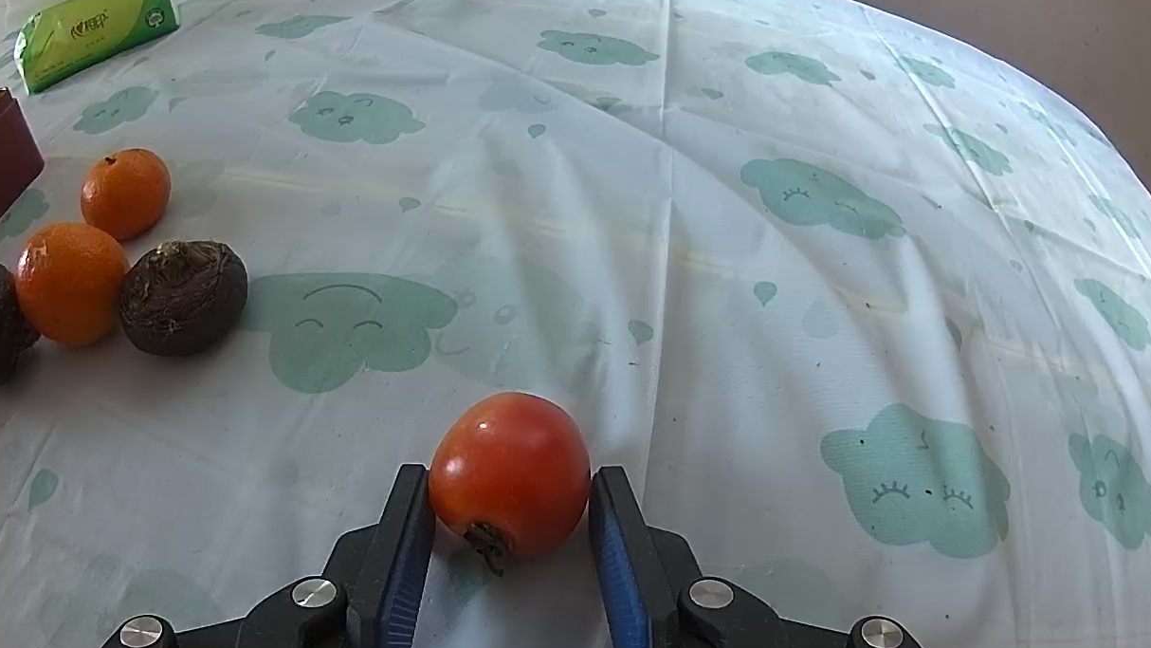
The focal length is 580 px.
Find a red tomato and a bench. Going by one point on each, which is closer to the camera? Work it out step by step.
Red tomato: pixel (508, 474), depth ~ 10.3 cm
Bench: pixel (696, 221), depth ~ 18.9 cm
Compare the depths: 10.3 < 18.9
Closer: red tomato
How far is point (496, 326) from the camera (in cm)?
16.1
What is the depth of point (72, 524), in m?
0.12
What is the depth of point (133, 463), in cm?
13.1
